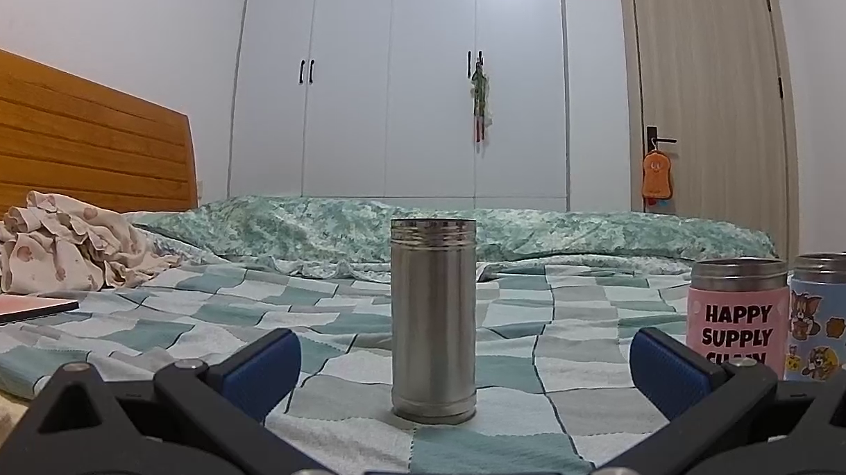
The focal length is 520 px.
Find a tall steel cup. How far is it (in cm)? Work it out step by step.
Location: (432, 319)
Opposite edges: (391, 321), (476, 321)
Size in pixels = 476 − 391 = 85 px
True size ≈ 6.1 cm
Distance = focal length × true size ÷ size in pixels = 520 × 6.1 ÷ 85 = 37.3 cm
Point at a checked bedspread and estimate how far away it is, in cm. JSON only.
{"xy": [525, 366], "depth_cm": 49.2}
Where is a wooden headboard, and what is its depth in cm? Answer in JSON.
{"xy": [39, 144], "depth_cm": 116.0}
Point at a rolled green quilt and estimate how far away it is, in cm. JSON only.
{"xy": [538, 227], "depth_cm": 126.2}
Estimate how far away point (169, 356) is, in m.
0.43
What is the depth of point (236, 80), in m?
2.57
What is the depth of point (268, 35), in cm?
256.9
